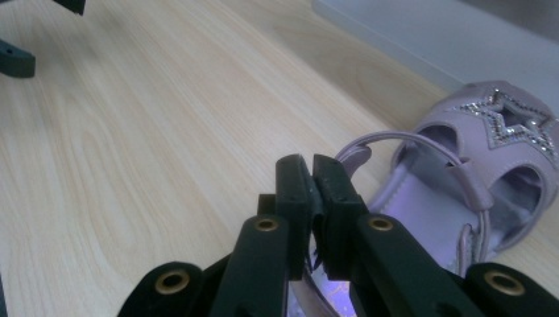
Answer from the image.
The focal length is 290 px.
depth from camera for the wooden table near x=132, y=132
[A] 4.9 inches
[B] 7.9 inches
[B] 7.9 inches

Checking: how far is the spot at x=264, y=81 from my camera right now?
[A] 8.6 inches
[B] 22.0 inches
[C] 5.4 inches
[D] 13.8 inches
[A] 8.6 inches

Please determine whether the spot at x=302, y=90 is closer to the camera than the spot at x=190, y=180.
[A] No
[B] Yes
[A] No

